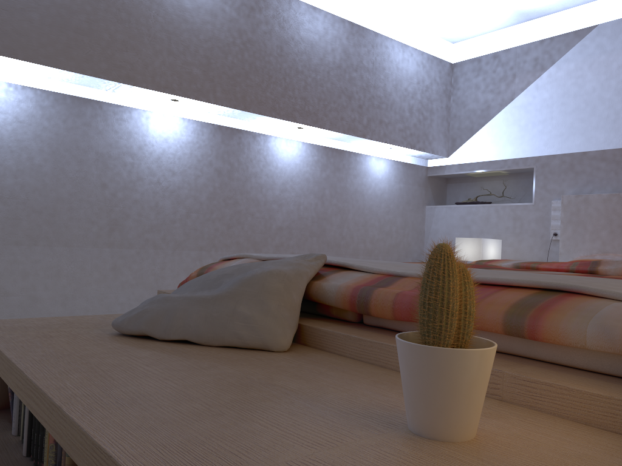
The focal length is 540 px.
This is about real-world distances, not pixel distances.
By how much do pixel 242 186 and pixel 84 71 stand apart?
1237mm

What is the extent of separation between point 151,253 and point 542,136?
296 cm

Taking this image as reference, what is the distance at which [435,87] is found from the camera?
4.59 m

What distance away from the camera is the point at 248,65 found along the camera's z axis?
3.39 metres

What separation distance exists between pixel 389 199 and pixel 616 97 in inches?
70.9

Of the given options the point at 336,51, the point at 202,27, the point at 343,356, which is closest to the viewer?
the point at 343,356

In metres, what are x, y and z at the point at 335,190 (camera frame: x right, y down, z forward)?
(0.19, -0.33, 4.18)

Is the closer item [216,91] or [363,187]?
[216,91]

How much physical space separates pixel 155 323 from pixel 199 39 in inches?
90.5

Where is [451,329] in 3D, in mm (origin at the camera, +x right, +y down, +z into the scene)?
(196, 135, 752)

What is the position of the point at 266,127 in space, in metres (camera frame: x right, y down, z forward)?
(-0.31, -0.74, 3.76)

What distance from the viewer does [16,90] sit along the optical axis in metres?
2.76

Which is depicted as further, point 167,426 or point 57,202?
point 57,202

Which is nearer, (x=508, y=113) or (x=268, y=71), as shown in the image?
(x=268, y=71)

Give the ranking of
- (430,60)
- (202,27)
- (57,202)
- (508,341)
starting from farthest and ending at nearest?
1. (430,60)
2. (202,27)
3. (57,202)
4. (508,341)

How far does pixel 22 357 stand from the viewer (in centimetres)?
111

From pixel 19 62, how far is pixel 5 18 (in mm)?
199

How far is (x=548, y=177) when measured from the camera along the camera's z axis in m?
4.03

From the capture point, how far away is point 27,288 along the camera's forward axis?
111 inches

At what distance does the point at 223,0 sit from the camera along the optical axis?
3273 mm

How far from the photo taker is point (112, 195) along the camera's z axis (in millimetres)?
3084

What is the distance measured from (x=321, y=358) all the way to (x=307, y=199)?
9.26 ft

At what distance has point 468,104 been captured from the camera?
15.1ft
